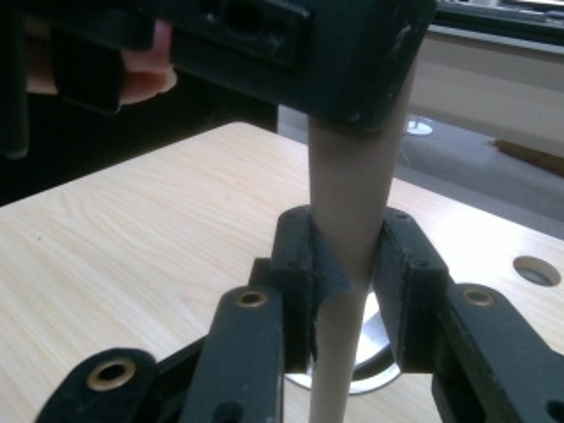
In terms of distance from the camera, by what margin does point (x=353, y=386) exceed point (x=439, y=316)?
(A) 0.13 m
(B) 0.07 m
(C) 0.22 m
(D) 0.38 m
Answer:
C
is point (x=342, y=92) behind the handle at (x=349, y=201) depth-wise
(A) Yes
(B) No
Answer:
B
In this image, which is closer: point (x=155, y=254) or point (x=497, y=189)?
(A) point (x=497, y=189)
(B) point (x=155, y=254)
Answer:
B
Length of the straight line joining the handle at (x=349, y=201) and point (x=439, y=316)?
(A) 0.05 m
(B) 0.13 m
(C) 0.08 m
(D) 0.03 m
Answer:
D
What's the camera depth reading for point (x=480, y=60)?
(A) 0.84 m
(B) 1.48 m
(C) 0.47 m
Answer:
B
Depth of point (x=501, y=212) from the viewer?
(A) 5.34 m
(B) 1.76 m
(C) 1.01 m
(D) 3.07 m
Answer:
B
